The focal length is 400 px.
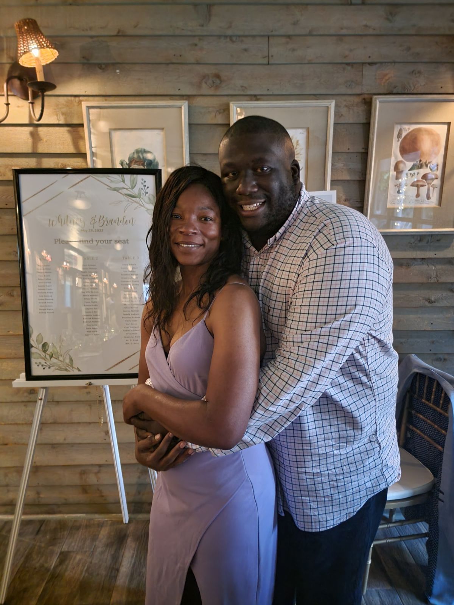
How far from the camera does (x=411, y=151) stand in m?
1.97

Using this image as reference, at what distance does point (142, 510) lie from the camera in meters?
2.27

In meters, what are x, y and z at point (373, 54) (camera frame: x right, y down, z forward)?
(0.69, -1.17, 1.90)

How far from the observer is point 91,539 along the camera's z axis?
82.2 inches

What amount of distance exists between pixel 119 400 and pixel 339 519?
1.40 m

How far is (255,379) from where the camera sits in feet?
2.95

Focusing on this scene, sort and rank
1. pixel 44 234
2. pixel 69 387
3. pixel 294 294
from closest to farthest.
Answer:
pixel 294 294 < pixel 44 234 < pixel 69 387

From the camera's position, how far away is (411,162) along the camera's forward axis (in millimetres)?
1981

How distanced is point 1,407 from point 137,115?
5.54 ft

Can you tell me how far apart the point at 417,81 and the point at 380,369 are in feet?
5.24

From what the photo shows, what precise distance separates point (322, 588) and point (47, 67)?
7.67ft

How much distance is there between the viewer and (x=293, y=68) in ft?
6.25

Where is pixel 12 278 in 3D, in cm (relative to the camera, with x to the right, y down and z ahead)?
(-110, -12, 207)

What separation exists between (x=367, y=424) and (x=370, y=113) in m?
1.56

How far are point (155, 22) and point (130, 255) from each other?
3.63 feet

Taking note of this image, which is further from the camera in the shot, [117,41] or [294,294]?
[117,41]

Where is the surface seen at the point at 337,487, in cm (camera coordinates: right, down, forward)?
(29, 48, 104)

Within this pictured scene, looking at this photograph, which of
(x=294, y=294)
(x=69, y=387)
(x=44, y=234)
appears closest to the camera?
(x=294, y=294)

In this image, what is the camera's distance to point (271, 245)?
3.61 feet

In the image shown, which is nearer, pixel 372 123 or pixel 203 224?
pixel 203 224

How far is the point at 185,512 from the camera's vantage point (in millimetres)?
1031

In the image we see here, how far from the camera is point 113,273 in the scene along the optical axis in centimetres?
175

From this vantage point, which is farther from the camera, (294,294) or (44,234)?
(44,234)
